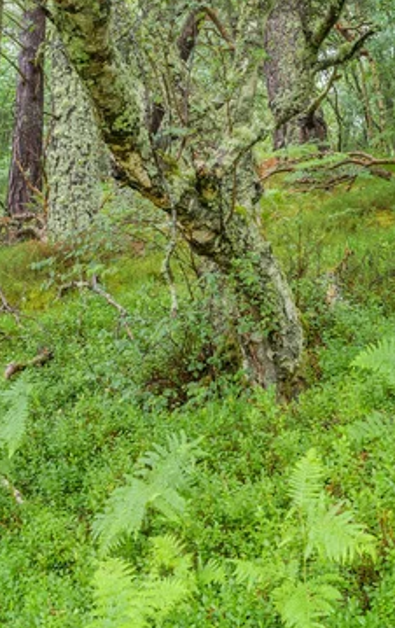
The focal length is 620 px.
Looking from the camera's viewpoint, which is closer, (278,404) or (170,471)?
(170,471)

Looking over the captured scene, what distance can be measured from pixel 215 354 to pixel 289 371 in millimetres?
625

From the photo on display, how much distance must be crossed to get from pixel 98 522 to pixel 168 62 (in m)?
3.24

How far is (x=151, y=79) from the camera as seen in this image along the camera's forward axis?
4469mm

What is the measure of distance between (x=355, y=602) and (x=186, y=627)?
0.77 m

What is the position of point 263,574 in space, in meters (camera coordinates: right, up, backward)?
(0.30, -1.20, -2.93)

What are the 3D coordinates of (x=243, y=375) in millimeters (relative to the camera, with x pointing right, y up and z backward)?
(367, -480, -4940)

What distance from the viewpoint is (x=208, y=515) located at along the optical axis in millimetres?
3625

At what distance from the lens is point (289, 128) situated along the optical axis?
407 inches

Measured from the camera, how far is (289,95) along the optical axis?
4.99 meters

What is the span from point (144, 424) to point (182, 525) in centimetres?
130

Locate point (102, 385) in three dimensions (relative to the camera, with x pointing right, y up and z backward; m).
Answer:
(-0.85, -0.63, -5.58)

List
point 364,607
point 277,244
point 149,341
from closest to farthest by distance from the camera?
point 364,607 < point 149,341 < point 277,244

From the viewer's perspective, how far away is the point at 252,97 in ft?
15.1

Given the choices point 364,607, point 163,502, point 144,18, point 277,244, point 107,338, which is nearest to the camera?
point 364,607

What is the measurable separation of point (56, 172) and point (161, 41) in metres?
5.04

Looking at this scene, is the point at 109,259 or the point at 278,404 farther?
the point at 109,259

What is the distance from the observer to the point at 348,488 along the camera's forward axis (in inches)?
136

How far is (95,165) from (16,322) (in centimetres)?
307

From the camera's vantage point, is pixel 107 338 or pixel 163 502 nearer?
pixel 163 502

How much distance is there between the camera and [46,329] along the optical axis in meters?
6.97

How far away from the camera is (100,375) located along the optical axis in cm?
566

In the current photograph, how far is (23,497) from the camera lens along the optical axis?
4.37 metres
